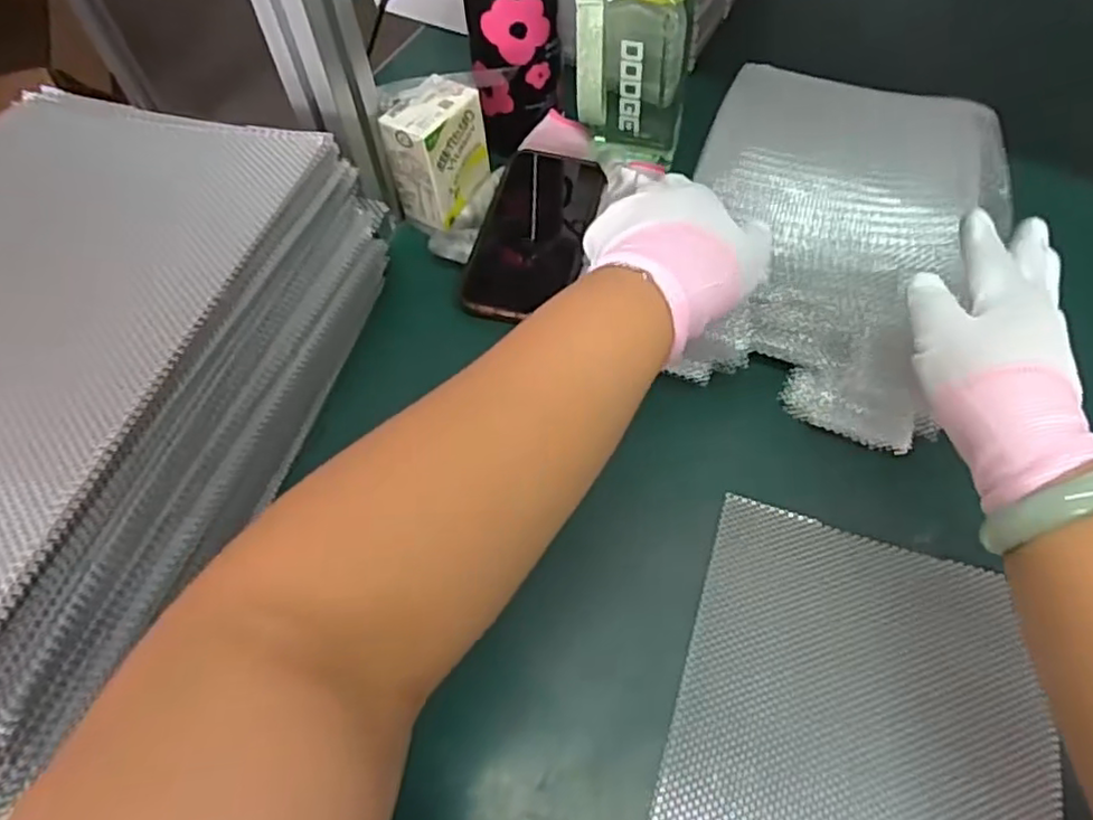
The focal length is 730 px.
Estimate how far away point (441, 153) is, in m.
0.526
